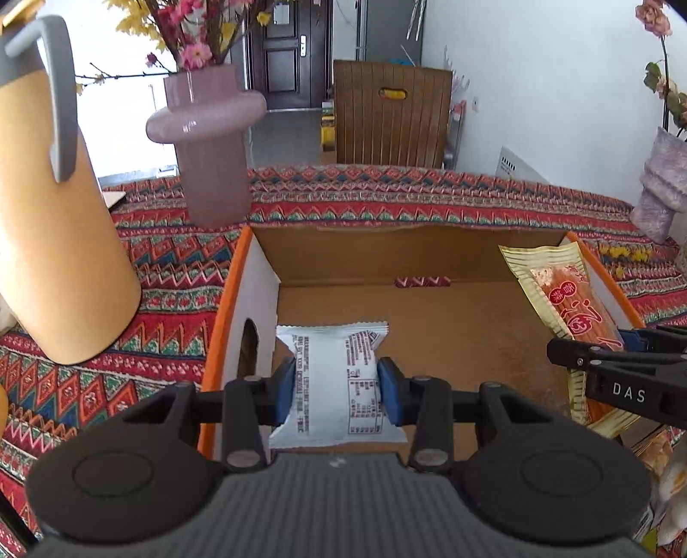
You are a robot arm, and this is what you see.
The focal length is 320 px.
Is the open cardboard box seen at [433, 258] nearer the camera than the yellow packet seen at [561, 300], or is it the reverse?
yellow packet

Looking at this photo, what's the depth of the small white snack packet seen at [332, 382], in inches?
5.0

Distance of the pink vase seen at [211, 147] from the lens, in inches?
12.7

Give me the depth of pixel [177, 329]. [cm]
26.4

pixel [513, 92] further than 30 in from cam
yes

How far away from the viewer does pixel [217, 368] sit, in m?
0.158

